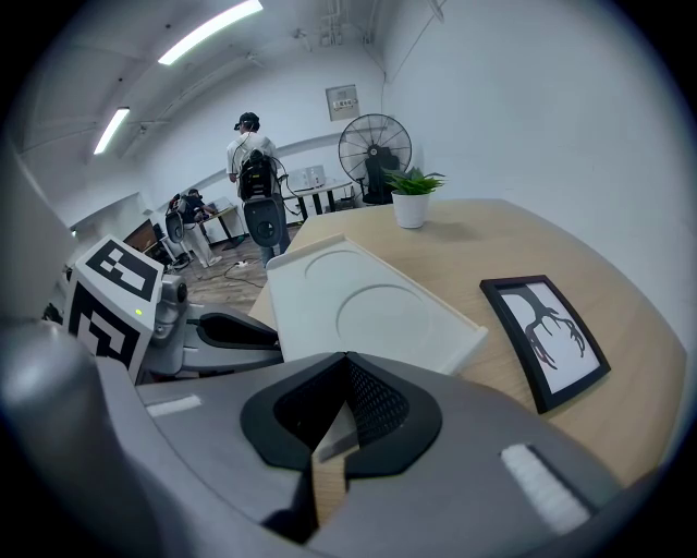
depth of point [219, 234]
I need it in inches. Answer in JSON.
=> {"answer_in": 121.7}
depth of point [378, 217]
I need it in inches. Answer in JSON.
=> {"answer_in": 22.2}
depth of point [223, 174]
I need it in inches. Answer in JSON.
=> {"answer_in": 93.1}
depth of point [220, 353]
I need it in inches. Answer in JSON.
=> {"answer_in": 4.2}
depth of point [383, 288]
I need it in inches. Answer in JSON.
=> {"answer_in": 6.5}
